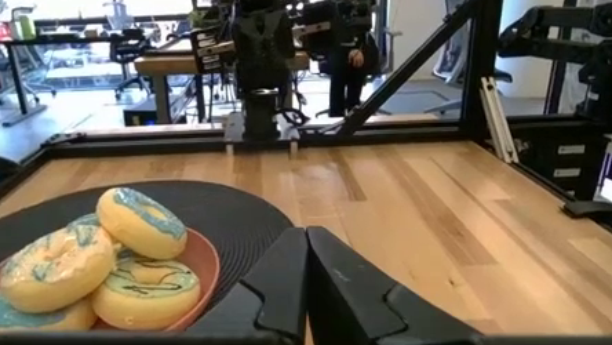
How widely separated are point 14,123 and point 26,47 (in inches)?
32.94

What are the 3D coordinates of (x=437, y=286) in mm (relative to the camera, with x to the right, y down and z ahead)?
(116, 101, 408)

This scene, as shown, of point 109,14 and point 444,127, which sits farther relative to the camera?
point 109,14

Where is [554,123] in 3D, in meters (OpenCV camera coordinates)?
(0.429, -0.085, 0.808)

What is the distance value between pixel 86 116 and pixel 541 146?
374.6cm

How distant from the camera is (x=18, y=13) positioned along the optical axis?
147.85 inches

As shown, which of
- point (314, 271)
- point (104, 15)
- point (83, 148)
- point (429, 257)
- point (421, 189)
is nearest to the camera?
point (314, 271)

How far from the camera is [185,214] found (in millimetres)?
527

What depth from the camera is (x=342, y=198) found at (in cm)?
58.2

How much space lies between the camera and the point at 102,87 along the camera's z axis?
13.721 ft

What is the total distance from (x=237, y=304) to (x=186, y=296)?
10.93 inches

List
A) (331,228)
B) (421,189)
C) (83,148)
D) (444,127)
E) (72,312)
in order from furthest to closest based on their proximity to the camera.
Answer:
(444,127)
(83,148)
(421,189)
(331,228)
(72,312)

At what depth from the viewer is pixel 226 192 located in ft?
1.932

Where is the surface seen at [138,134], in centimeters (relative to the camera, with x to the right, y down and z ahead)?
(-30.9, -7.0, 79.9)

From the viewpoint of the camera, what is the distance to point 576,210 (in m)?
0.532

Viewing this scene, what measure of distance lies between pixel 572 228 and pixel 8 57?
4638mm

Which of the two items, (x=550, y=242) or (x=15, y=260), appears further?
(x=550, y=242)

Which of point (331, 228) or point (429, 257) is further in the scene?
point (331, 228)

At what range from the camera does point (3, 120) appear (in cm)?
367.0

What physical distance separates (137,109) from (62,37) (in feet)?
6.470

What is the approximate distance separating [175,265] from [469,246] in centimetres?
29.5

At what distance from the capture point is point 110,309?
302 millimetres

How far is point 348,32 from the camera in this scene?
58.5cm
